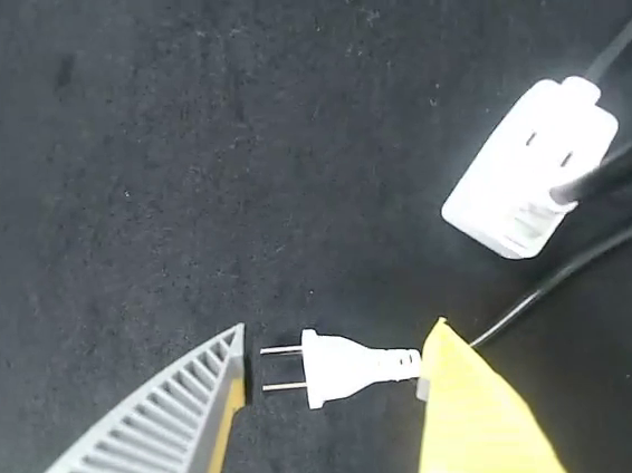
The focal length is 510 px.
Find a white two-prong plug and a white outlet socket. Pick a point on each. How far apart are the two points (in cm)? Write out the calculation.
White two-prong plug: at (342, 369), depth ≈ 16.2 cm
White outlet socket: at (532, 167), depth ≈ 15.2 cm
Gap in the image plane ≈ 8.4 cm
Depth gap = 16.2 - 15.2 = 1.0 cm
Straight-line distance = √(gap in the image plane² + depth gap²) = √(8.4² + 1.0²) = 8.5 cm
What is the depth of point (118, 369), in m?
0.182
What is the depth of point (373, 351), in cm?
16.7
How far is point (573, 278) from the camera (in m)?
0.167
